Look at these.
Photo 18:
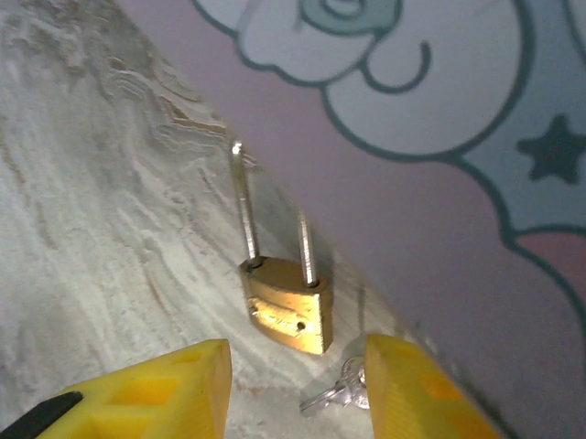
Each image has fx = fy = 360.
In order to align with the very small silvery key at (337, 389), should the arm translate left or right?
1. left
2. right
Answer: 2
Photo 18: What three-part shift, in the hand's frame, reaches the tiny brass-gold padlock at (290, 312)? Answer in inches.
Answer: left by 0.1 inches, up by 0.0 inches and forward by 0.6 inches
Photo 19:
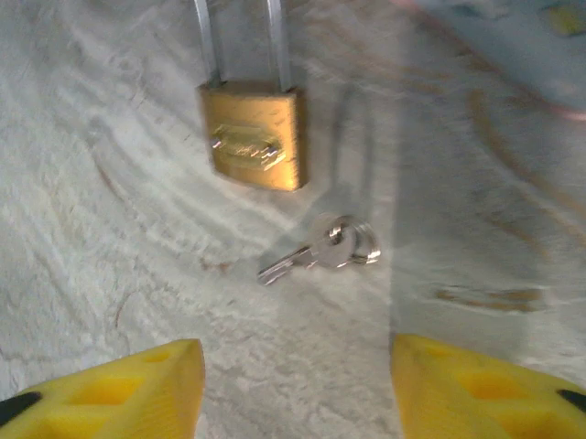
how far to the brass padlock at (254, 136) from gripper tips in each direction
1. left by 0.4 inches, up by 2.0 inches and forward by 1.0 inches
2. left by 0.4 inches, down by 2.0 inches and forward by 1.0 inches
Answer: 1
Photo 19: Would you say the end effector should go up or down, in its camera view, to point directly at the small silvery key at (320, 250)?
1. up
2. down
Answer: 1
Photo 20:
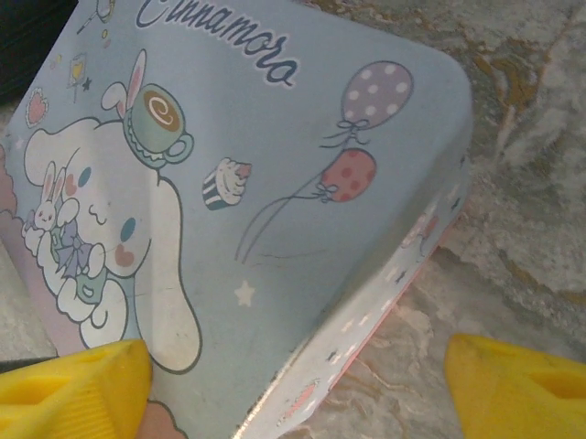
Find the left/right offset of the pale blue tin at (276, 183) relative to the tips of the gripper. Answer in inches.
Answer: left by 0.2 inches
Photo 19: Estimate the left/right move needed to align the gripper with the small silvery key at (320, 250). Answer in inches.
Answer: right by 0.3 inches
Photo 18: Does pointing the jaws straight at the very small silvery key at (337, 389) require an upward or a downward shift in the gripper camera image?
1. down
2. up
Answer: 1
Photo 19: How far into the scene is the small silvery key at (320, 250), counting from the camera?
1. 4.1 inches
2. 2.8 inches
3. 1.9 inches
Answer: 1
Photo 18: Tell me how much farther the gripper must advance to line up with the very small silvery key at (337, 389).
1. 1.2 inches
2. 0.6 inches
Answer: 2
